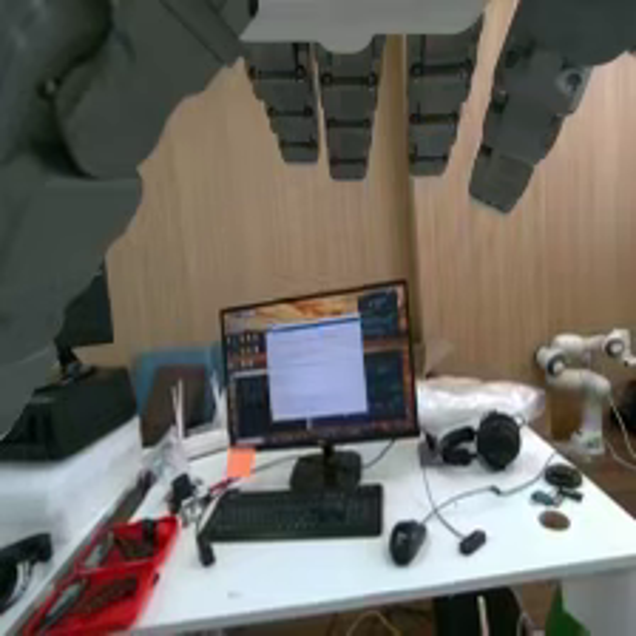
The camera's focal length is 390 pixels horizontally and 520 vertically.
Quick one: depth of the monitor at (319, 370)? No need to be exact. -> The camera is 107 cm from the monitor at (319, 370).
When you look at this picture and think about how far things are from the camera, which would you say is nearer, the side desk at (597, 532) or pixel (506, 220)? -> The side desk at (597, 532) is the nearer one.
What's the range from the camera to pixel (100, 333)? No need to be exact. -> Its depth is about 114 cm.
Guess how far pixel (24, 577) is from the lens. No need to be exact. -> It's about 88 cm away.
Quick one: depth of pixel (322, 464)? No need to be exact. -> I'd estimate 113 cm.
Measure pixel (1, 467) to the side desk at (597, 532), straight line. No need to be exact. -> I'd say 148 cm.
Measure the monitor at (319, 370) to pixel (24, 577), straight line. No need to be exact. -> ~77 cm
